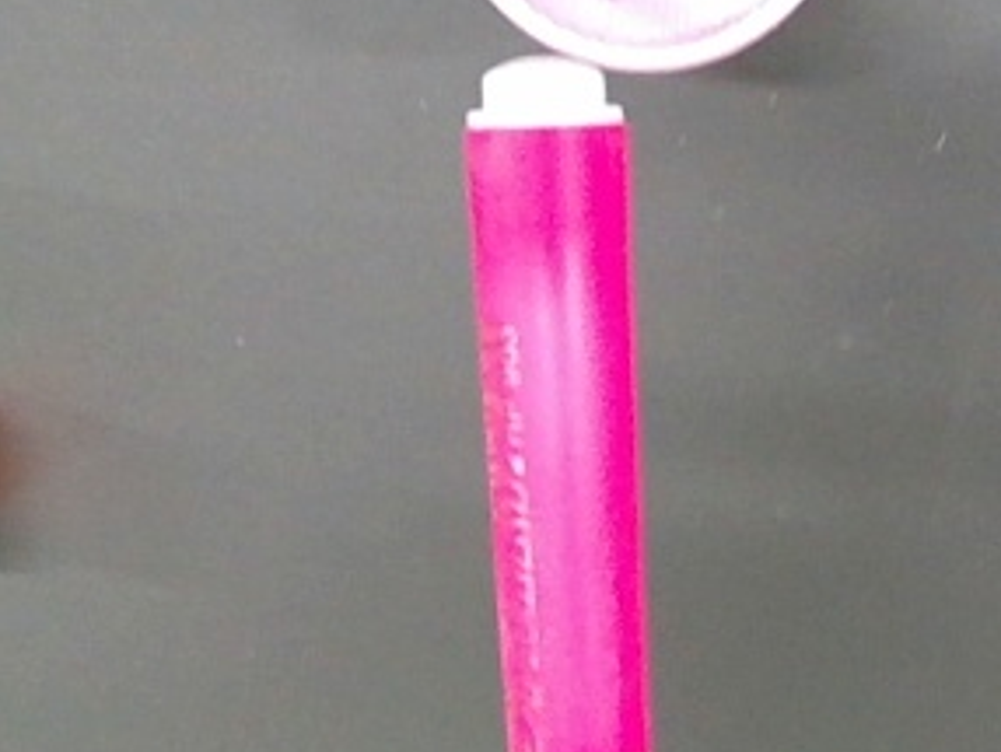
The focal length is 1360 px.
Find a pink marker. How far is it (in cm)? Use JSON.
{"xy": [544, 145], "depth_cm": 12.3}
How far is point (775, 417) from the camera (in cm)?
46.0
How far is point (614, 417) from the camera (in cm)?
13.2
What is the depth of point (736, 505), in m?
0.478
